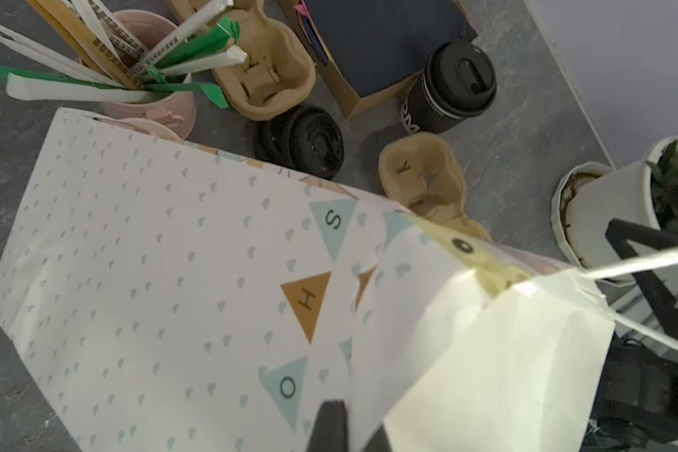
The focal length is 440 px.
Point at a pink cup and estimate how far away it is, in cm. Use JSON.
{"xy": [135, 19], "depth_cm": 41.6}
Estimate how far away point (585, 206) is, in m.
0.55
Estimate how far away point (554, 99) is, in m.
0.67
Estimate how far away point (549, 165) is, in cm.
63.5
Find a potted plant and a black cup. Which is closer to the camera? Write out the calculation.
Potted plant: pixel (600, 192), depth ≈ 52.5 cm
Black cup: pixel (454, 86), depth ≈ 47.6 cm
Depths: 47.6 < 52.5
Closer to the camera: black cup
